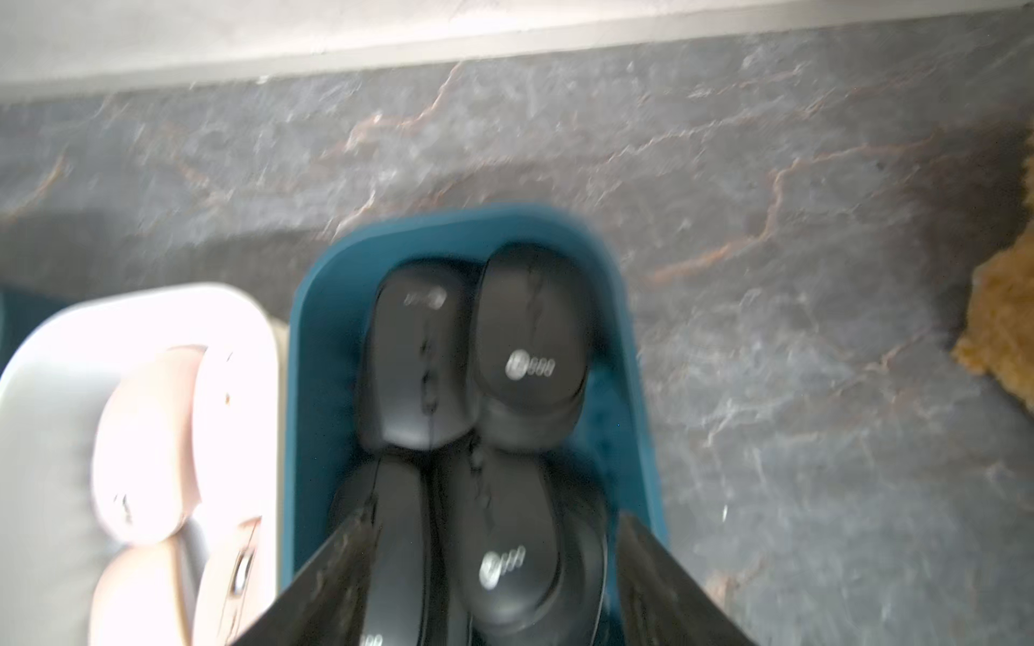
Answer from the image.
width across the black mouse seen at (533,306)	5.6 cm
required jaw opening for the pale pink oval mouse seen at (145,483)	5.2 cm
